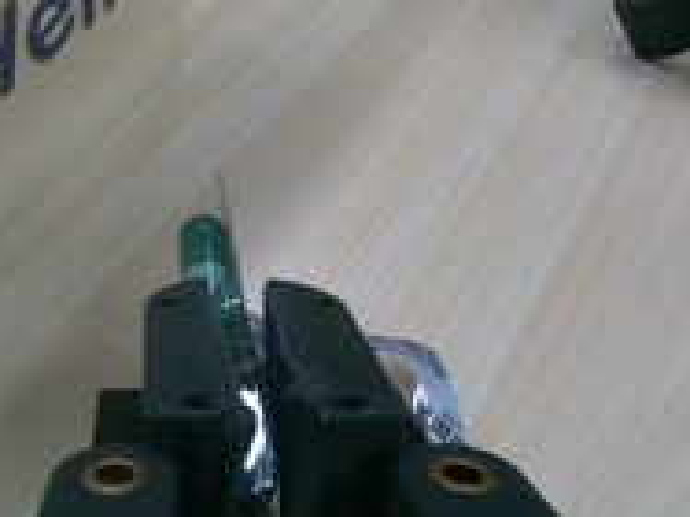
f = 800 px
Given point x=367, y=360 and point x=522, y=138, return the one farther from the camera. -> point x=522, y=138
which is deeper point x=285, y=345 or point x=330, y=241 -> point x=330, y=241
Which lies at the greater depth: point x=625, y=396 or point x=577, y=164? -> point x=577, y=164
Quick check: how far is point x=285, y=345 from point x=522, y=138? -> 159 mm
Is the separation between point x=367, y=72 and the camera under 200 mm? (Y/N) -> N
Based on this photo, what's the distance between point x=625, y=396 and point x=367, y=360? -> 109 mm
